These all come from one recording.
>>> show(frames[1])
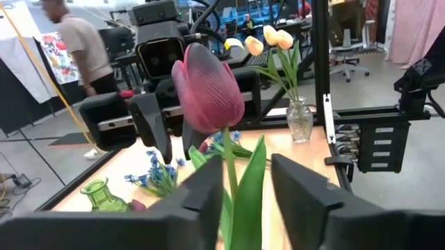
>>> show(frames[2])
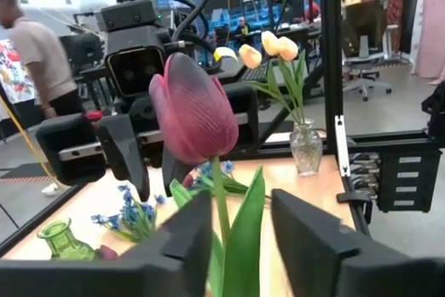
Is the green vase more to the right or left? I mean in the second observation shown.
left
